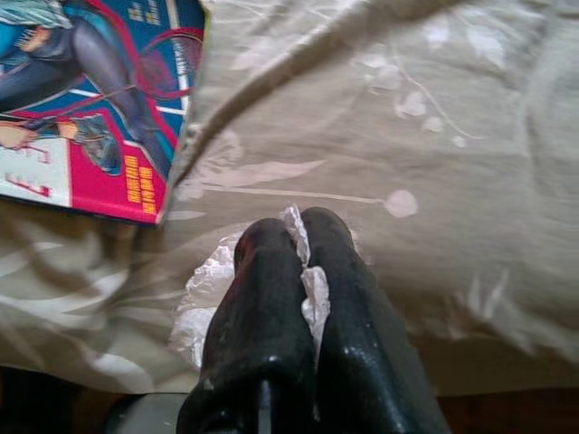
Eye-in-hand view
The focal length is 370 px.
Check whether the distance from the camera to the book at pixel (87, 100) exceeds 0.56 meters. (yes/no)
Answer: no
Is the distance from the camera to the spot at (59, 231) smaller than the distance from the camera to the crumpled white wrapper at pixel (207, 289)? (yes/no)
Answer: no
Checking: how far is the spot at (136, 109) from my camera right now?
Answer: ~23.0 centimeters
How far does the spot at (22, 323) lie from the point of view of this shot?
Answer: ~23.9 centimeters
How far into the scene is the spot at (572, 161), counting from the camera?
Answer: ~30.4 centimeters
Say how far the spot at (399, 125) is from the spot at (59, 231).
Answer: ~25.5 centimeters
